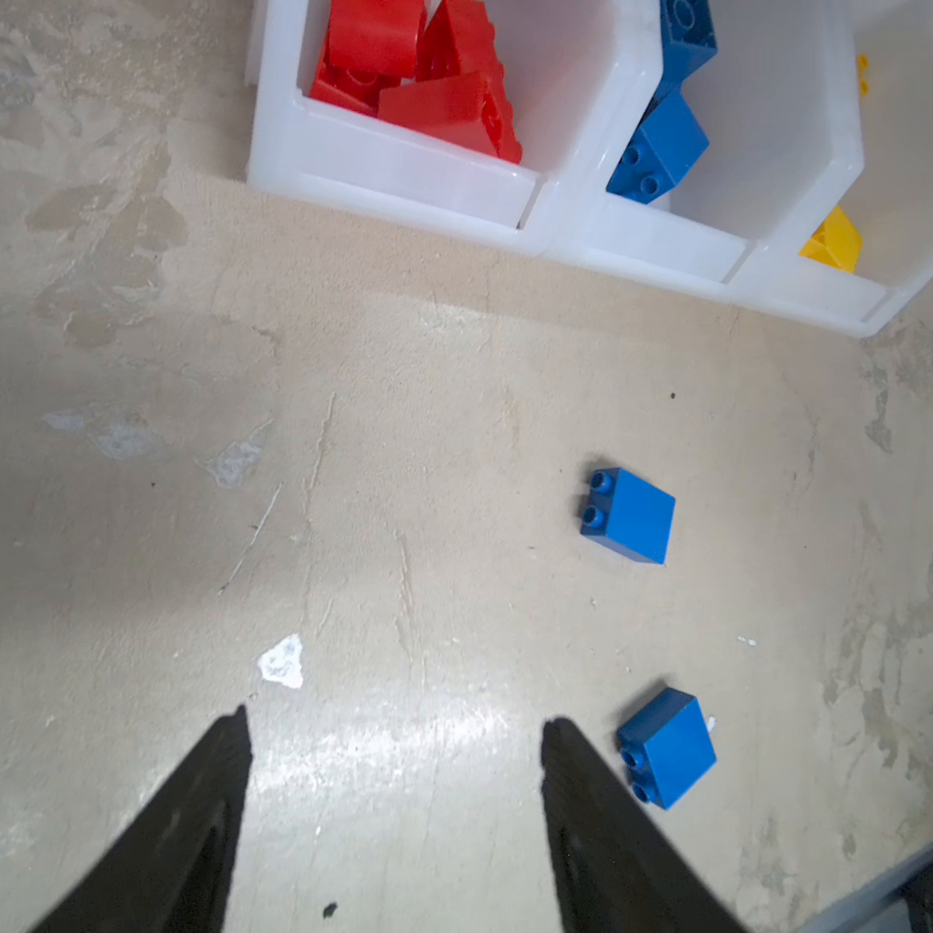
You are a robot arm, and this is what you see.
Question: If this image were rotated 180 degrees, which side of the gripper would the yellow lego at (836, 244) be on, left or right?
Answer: left

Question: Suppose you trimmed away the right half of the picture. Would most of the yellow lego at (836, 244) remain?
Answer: no

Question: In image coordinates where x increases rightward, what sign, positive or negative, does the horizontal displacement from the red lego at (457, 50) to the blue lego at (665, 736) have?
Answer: positive

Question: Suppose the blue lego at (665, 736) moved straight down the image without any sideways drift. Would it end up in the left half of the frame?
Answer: no

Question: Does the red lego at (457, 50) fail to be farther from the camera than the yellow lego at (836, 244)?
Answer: yes

